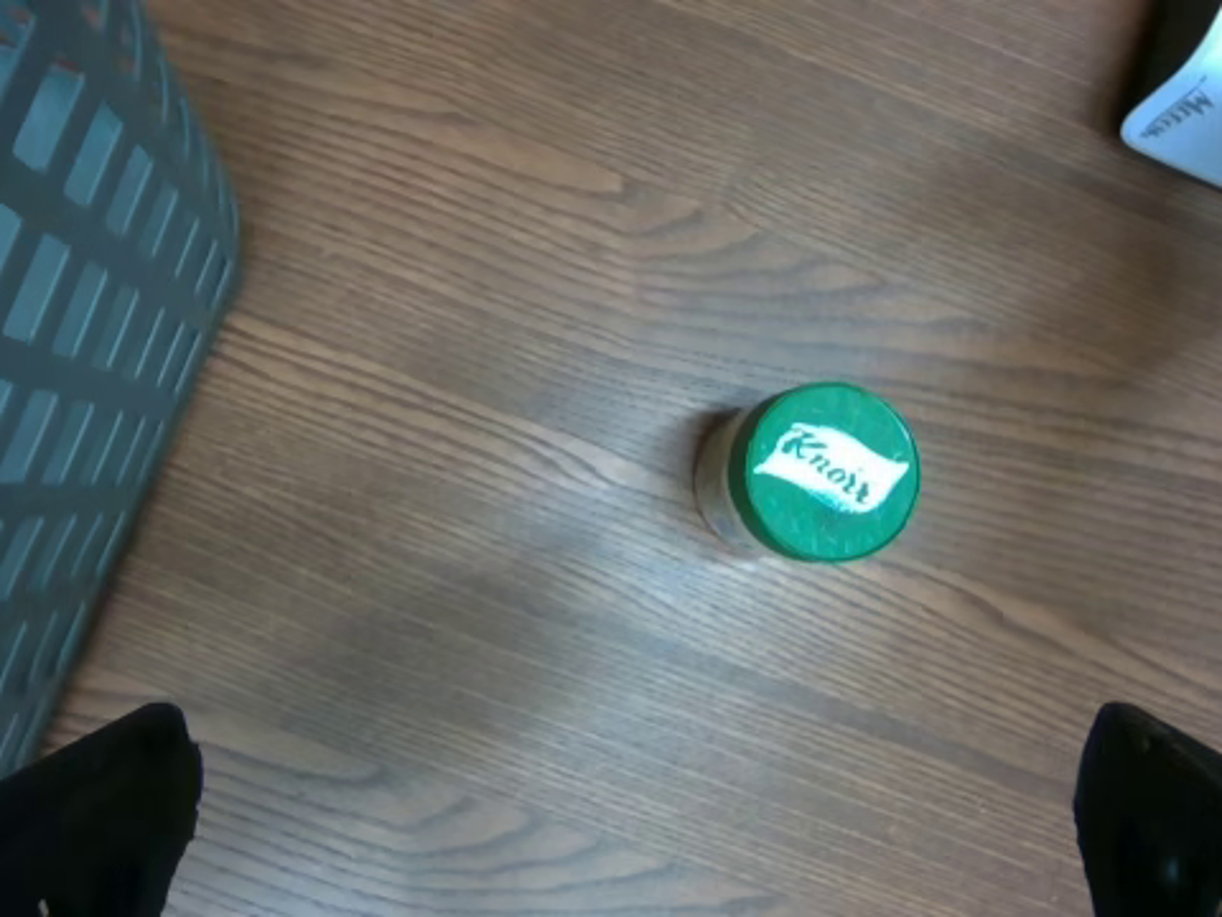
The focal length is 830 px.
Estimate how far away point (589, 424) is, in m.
0.374
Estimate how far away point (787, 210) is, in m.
0.391
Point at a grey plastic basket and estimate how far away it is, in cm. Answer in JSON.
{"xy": [11, 215], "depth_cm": 17.9}
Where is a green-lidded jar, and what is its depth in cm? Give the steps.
Position in the image: (808, 462)
Edges: (808, 385), (808, 559)
Span in the image = 559 - 385 = 174 px
Actual span ≈ 6.2 cm
Depth = focal length × actual span / span in the image = 830 × 6.2 / 174 = 29.6 cm
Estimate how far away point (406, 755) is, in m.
0.357
